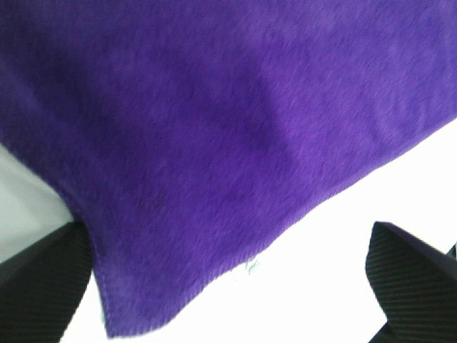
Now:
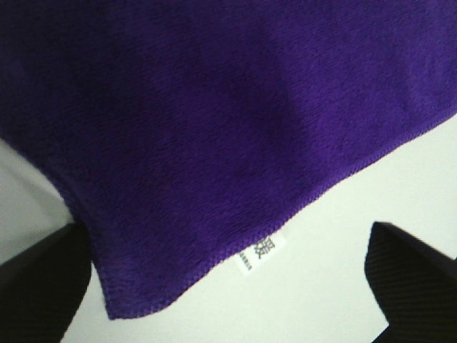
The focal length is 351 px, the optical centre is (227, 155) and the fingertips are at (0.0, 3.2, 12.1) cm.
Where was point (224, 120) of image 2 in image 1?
[216, 147]
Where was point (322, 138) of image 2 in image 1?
[303, 164]
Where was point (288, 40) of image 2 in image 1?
[271, 79]
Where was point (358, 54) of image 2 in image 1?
[331, 92]
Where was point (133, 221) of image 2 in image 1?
[135, 240]
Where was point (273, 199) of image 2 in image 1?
[261, 220]
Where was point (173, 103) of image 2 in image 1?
[170, 133]
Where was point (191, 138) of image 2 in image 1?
[186, 164]
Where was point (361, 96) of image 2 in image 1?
[336, 128]
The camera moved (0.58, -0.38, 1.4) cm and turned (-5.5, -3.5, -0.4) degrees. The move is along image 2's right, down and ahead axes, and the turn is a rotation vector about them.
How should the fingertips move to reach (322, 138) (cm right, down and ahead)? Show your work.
Same point in image 1: (303, 164)
Lens distortion: small
Without the rotation = (303, 164) rotated by (5.5, 3.5, 0.4) degrees = (326, 131)
Parallax in y = 131 - 138 = -7 px, too small to triangulate
Depth by eye ≈ 14.9 cm
Right of the camera = (x - centre x) × depth / focal length = (322 - 227) × 14.9 / 351 = 4.0 cm
Down from the camera = (y - centre y) × depth / focal length = (138 - 155) × 14.9 / 351 = -0.7 cm
Offset = (right, down, depth) - fingertips = (4.0, -0.7, 14.9) - (0.0, 3.2, 12.1) = (4.0, -3.9, 2.8) cm
Would closing now pinch that exact spot? no
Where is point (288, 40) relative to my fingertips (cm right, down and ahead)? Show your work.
Same point in image 1: (271, 79)
Lens distortion: small
Without the rotation = (271, 79) rotated by (5.5, 3.5, 0.4) degrees = (295, 42)
Parallax in x = 295 - 288 = 7 px, too small to triangulate
Depth by eye ≈ 12.7 cm
Right of the camera = (x - centre x) × depth / focal length = (288 - 227) × 12.7 / 351 = 2.2 cm
Down from the camera = (y - centre y) × depth / focal length = (40 - 155) × 12.7 / 351 = -4.2 cm
Offset = (right, down, depth) - fingertips = (2.2, -4.2, 12.7) - (0.0, 3.2, 12.1) = (2.2, -7.4, 0.6) cm
Would closing now pinch that exact spot? no
